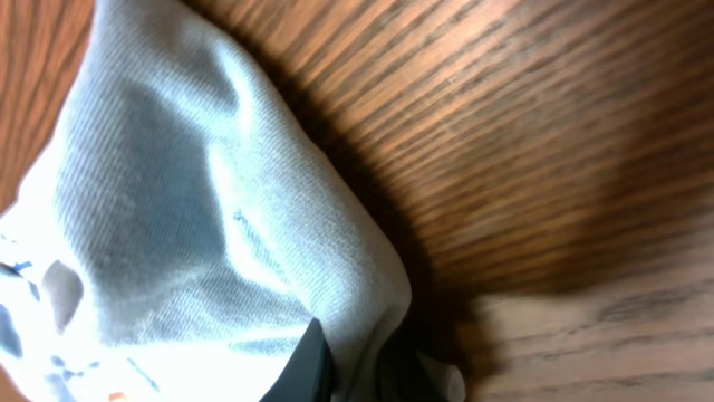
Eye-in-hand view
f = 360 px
> Check whether pixel column 336, row 137 lies at a greater depth than pixel column 464, row 24.
Options: Yes | No
Yes
> Using depth, how far is pixel column 202, row 126 from pixel column 464, row 24?
Options: 1.4 cm | 6.6 cm | 3.1 cm
6.6 cm
> How far is pixel column 163, row 175 located from pixel column 199, row 68?
Options: 1.7 cm | 3.1 cm
3.1 cm
> Let me know whether pixel column 163, row 175 is farther from the camera than 8 cm.
Options: No | Yes
Yes
> Camera-wise, pixel column 306, row 256 or pixel column 431, row 353, which is closer?
Options: pixel column 431, row 353 | pixel column 306, row 256
pixel column 306, row 256
> Give me the range from the camera to pixel column 202, row 126.
Options: 5.7 cm | 14.9 cm | 9.2 cm | 3.5 cm
9.2 cm
> How far is pixel column 306, row 256 from pixel column 431, row 353?
Options: 5.2 cm | 3.5 cm | 2.4 cm
5.2 cm
> camera to pixel column 199, row 68 distance pls
Options: 4.8 cm | 8.7 cm
8.7 cm
